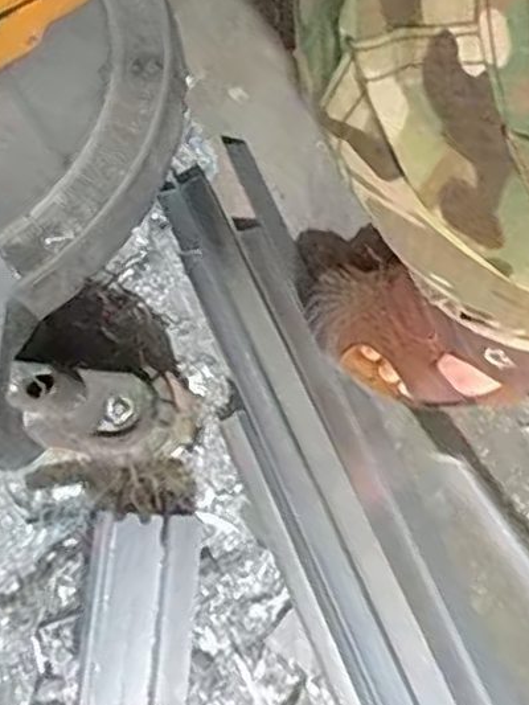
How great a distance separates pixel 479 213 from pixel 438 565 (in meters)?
0.438

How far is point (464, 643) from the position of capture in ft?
1.865

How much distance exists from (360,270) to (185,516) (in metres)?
0.204

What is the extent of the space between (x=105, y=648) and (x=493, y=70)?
0.464 meters

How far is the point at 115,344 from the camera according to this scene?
0.612 m

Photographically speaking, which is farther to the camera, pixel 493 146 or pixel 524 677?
pixel 524 677

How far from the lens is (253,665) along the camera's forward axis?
22.39 inches

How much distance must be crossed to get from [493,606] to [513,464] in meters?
0.091

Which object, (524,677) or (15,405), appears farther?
(524,677)

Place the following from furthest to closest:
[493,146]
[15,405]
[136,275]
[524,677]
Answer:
[136,275]
[524,677]
[15,405]
[493,146]

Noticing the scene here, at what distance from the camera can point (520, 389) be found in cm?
57.1

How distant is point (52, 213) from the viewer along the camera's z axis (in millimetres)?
513

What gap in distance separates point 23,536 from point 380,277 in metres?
0.301

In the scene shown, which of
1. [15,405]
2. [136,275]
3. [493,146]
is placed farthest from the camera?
[136,275]

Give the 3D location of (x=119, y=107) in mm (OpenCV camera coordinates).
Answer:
(-94, -160, 525)

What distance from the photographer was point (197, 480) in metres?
0.596

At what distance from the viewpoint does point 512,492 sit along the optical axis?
582 millimetres

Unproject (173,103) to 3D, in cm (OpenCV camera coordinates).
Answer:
(-6.1, -16.5, 53.3)

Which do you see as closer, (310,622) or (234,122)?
(310,622)

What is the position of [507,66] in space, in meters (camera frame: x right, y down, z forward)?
(0.049, -0.057, 0.156)

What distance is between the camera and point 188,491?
0.592 m

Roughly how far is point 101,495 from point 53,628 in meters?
0.083

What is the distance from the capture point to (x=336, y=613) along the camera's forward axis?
1.887ft
